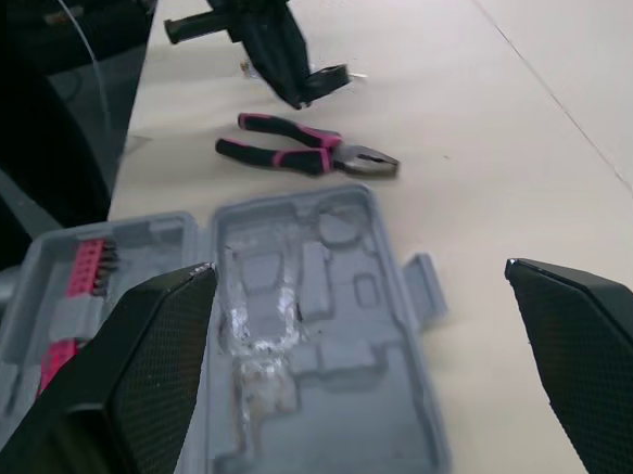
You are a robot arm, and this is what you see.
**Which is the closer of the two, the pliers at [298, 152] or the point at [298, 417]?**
the point at [298, 417]

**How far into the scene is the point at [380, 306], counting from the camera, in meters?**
about 0.26 meters

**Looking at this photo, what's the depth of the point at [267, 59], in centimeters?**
about 26 centimeters

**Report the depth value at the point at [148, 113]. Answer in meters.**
about 0.42 meters

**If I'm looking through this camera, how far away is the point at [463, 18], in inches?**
about 20 inches

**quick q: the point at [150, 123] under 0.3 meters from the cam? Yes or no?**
no

